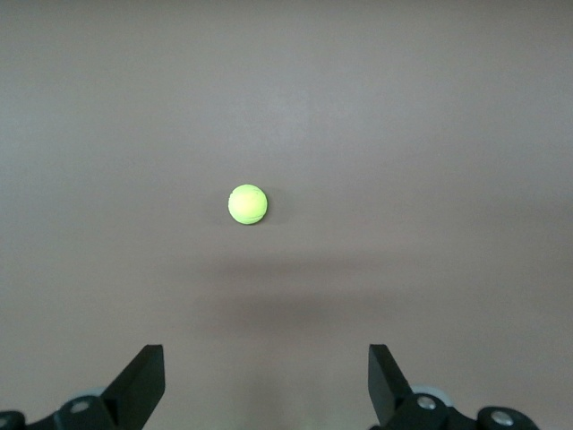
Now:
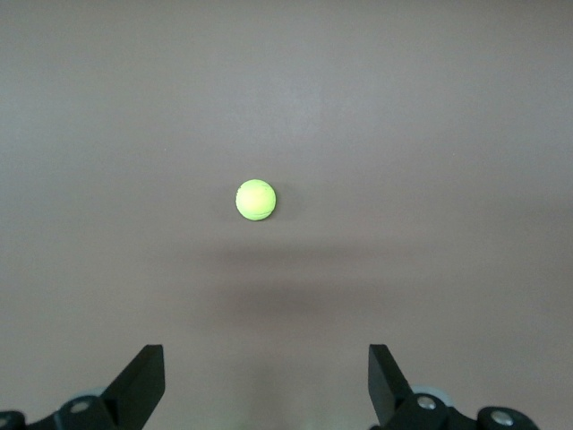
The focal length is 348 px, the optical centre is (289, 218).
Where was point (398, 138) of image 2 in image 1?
[384, 141]
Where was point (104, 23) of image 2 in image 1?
[98, 39]
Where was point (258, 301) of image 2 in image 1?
[253, 304]
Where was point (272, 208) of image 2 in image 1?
[264, 212]
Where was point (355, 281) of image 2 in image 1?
[348, 282]
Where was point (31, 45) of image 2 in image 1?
[29, 61]
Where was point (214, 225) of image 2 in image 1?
[208, 230]
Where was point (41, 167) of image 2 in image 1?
[39, 179]
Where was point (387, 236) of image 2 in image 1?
[377, 237]
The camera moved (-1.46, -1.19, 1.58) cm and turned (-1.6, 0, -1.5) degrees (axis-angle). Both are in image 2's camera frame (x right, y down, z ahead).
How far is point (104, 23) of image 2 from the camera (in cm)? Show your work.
Match in image 1: (98, 39)
Lens distortion: small
With the camera's turn undone = (98, 39) rotated by (1.6, 0, 1.5) degrees = (100, 21)
Shift in x = 100 - 104 = -4 px, too small to triangulate
Depth by eye ~ 57.0 cm
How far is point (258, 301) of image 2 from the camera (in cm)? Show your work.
Match in image 1: (253, 304)
Lens distortion: small
With the camera's turn undone = (253, 304) rotated by (1.6, 0, 1.5) degrees = (251, 293)
Shift in y = 293 - 301 = -8 px, too small to triangulate
Depth by eye ~ 63.5 cm
